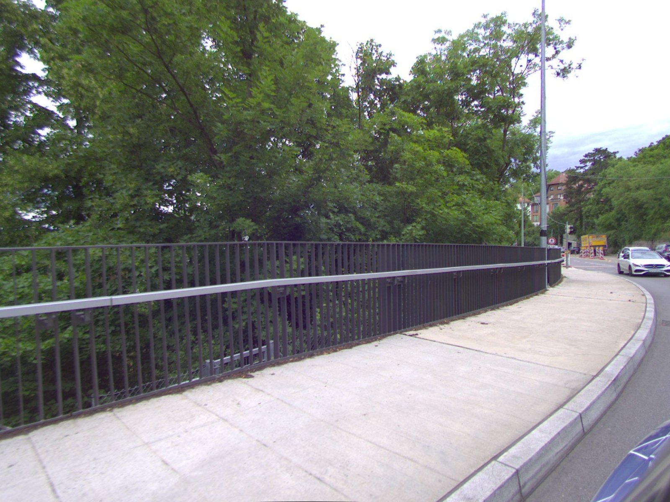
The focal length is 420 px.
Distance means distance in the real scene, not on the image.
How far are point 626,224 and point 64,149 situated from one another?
8063 cm

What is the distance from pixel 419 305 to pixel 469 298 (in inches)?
72.8

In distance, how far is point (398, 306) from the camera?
6.26 meters

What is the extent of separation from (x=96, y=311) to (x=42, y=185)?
7537 millimetres

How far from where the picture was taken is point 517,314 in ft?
26.9

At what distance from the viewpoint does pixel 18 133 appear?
44.8 feet

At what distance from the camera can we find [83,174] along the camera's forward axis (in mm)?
10124

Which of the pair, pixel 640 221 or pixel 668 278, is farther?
pixel 640 221

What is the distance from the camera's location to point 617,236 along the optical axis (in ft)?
237

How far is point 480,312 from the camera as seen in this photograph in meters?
8.37

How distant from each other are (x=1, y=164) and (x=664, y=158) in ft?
252

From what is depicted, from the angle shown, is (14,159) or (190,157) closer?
(190,157)

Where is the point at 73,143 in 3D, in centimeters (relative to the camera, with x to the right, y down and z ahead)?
(-590, -233, 901)

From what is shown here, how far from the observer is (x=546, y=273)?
13.2 m

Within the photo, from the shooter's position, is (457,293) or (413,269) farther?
(457,293)

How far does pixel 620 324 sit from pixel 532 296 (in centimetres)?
354

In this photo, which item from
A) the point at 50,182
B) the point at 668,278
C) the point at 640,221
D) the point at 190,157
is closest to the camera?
the point at 190,157

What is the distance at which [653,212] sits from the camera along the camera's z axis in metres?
59.1

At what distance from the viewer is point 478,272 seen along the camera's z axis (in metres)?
8.48

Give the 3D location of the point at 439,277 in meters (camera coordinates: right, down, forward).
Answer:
(1.75, 0.44, 7.16)

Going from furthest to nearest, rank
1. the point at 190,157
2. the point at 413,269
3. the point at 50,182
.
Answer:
the point at 50,182
the point at 190,157
the point at 413,269

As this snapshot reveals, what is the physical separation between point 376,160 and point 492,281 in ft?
30.2

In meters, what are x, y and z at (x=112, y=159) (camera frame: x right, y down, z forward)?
(-4.02, -1.60, 7.26)
